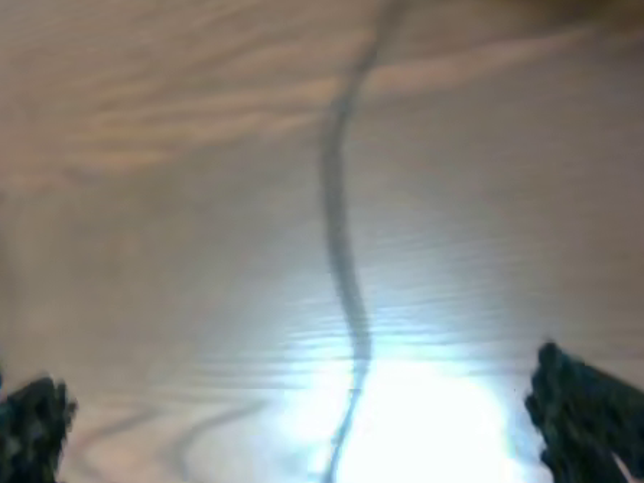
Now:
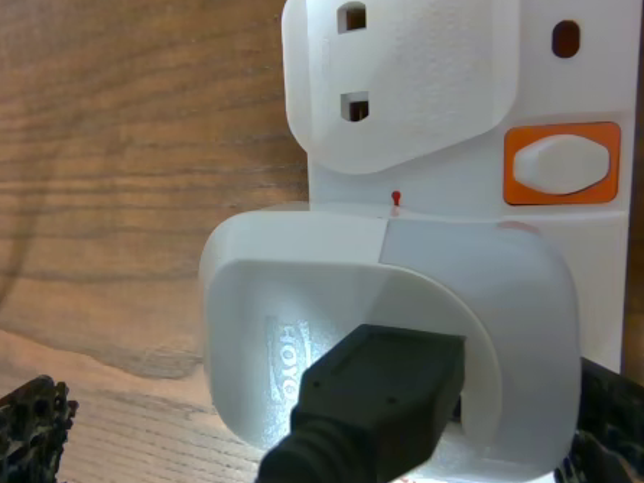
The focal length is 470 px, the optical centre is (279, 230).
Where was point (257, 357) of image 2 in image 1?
out of view
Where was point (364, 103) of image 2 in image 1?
out of view
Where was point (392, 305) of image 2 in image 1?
out of view
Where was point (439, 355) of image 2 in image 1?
out of view
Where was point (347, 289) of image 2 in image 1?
out of view
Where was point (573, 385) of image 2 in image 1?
on the gripper
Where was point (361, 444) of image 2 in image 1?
out of view
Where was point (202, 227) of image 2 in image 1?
out of view
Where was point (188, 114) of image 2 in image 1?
out of view
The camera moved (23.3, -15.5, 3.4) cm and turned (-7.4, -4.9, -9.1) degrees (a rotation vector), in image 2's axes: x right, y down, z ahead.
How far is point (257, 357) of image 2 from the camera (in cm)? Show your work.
In image 1: out of view, so can't triangulate
Depth ≈ 8.5 cm
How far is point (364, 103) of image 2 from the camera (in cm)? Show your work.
In image 1: out of view, so can't triangulate
Depth ≈ 10.1 cm
